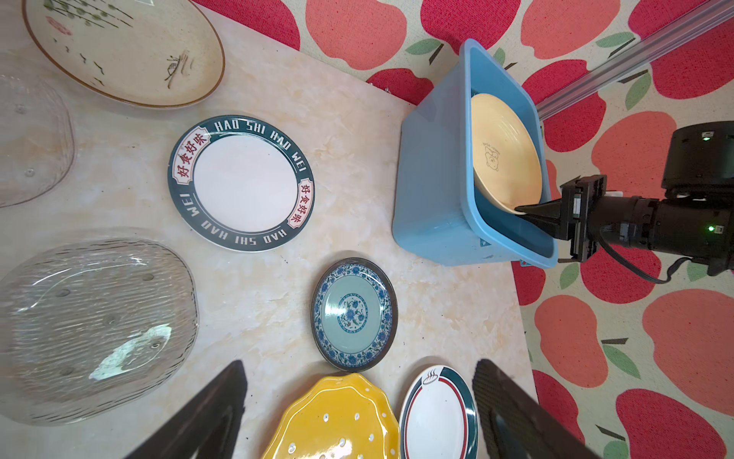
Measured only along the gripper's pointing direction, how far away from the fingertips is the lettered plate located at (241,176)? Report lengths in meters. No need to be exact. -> 0.28 meters.
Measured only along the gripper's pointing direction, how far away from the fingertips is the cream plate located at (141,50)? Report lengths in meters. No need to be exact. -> 0.33 meters.
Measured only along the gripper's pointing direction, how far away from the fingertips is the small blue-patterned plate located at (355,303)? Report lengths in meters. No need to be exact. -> 0.25 meters.
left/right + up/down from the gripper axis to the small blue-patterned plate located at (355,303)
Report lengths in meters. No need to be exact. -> Left by 0.01 meters and down by 0.19 meters.
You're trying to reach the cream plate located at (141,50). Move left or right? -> Left.
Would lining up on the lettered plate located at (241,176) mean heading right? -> No.
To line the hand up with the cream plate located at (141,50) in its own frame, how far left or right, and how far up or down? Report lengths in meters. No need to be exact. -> Left by 0.27 meters and up by 0.13 meters.
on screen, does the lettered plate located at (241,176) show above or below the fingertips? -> Above.
